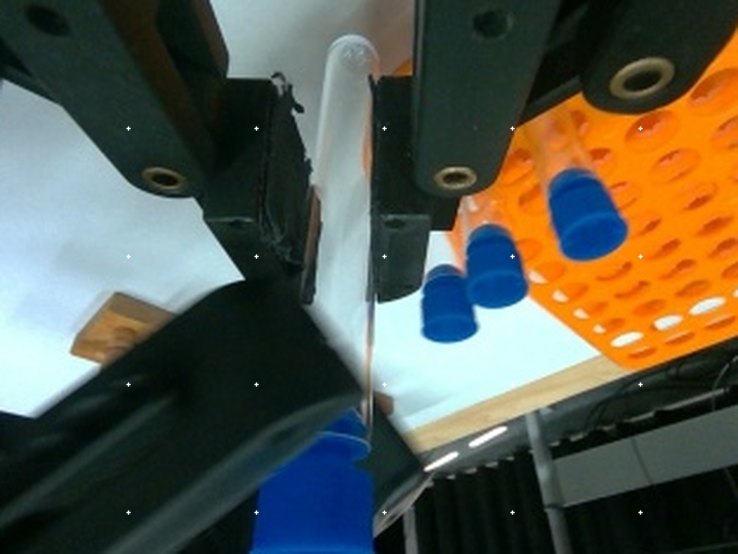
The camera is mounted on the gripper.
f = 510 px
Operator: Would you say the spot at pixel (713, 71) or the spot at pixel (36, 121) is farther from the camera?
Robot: The spot at pixel (36, 121) is deeper.
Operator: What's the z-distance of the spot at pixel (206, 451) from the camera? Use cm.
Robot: 6.5 centimeters, roughly.
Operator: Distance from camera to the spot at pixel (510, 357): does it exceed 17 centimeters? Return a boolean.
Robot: true
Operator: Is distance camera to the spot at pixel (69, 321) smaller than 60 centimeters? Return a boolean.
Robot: true
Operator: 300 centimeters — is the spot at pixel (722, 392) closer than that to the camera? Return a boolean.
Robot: true
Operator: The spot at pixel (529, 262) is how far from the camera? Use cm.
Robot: Estimated at 23.3 centimeters.
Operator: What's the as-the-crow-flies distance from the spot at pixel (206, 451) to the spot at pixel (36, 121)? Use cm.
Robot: approx 22.2 centimeters
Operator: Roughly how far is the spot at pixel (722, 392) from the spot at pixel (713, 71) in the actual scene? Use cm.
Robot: It's about 207.9 centimeters.
